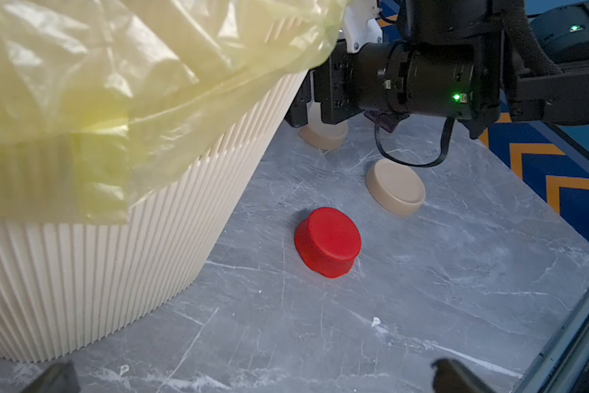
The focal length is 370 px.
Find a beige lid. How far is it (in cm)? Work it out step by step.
Pixel: (394, 184)
Opposite edges: (374, 164), (418, 208)
Size in the image = sqrt((418 - 374)^2 + (208 - 164)^2) = 62 px
Real size ≈ 7.8 cm
Distance from the camera = focal length * real size / size in the image = 370 * 7.8 / 62 = 46.5 cm
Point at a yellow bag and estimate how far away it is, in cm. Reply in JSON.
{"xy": [13, 29], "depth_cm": 6.5}
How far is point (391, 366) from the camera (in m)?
0.358
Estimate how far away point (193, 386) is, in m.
0.295
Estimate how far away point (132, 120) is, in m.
0.097
